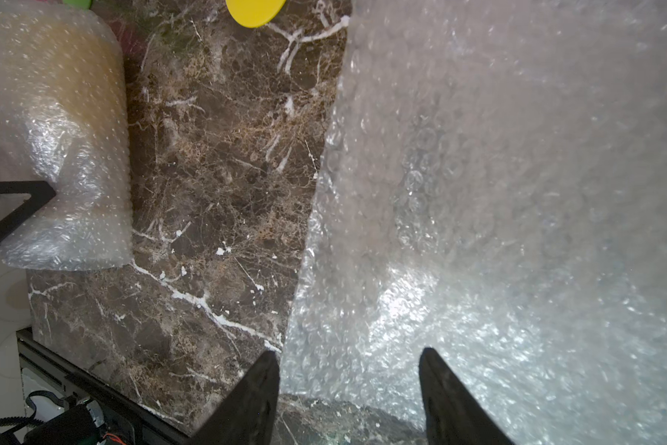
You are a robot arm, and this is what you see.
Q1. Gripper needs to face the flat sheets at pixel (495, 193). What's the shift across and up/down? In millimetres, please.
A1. 86 millimetres right, 35 millimetres up

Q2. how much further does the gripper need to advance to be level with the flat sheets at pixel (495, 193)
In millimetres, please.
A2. 77 millimetres

